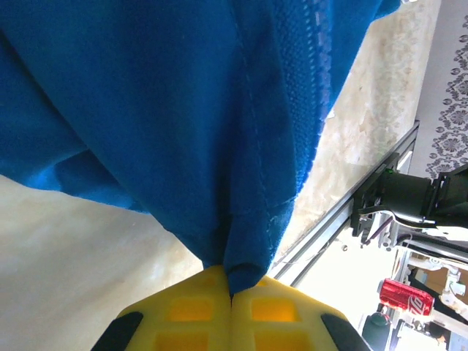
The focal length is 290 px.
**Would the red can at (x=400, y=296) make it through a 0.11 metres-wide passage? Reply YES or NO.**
YES

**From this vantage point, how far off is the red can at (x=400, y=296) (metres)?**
around 0.70 metres

